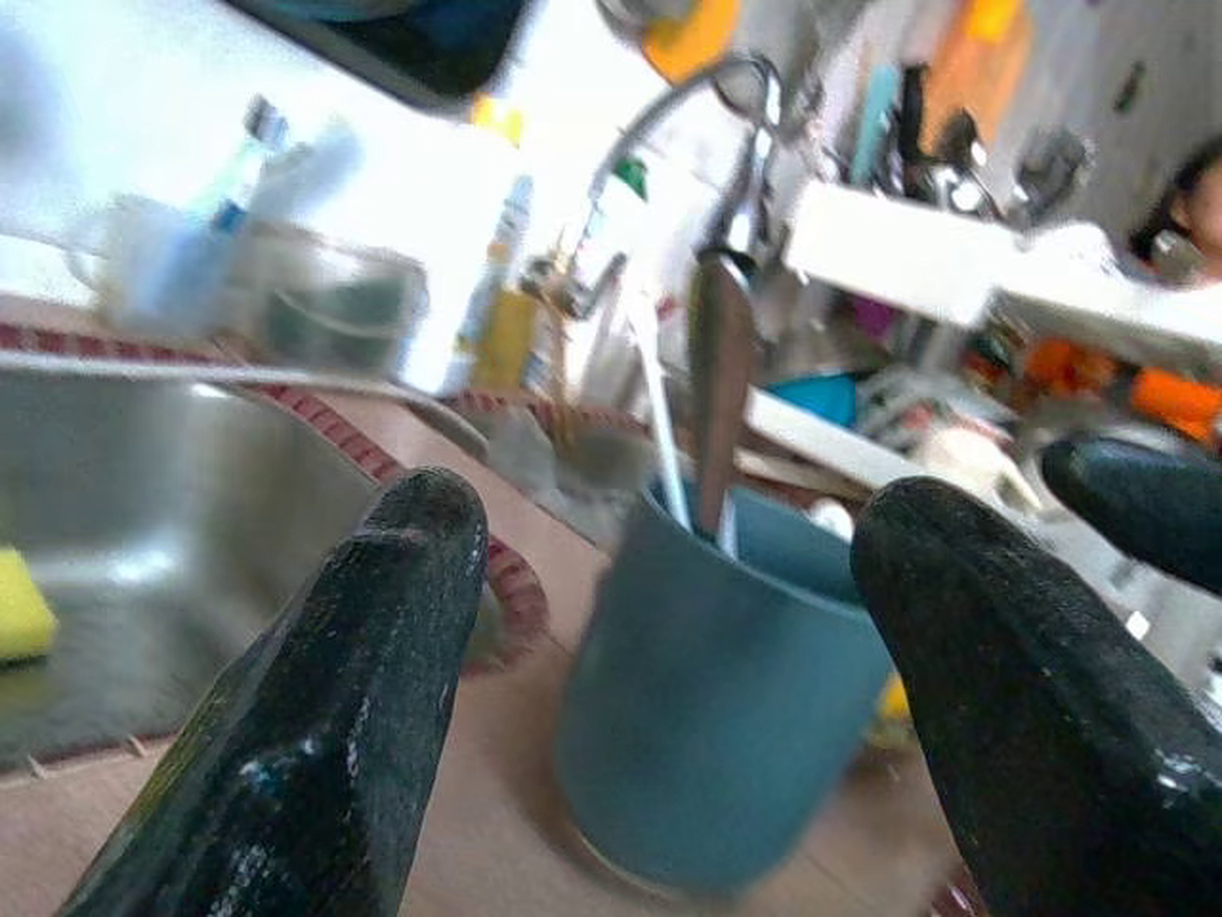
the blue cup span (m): 0.118
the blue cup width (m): 0.079
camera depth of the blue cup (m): 0.188
